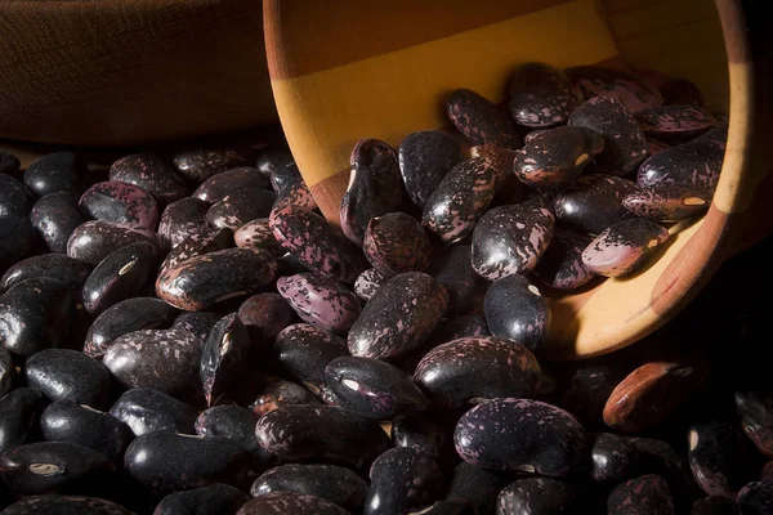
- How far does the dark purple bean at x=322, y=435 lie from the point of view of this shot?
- about 18.9 cm
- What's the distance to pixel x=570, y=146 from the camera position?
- about 21.7 cm
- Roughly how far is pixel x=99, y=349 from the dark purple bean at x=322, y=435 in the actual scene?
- about 4.9 cm
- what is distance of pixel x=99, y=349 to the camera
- about 21.5 cm
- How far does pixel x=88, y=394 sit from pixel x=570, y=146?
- about 9.3 cm
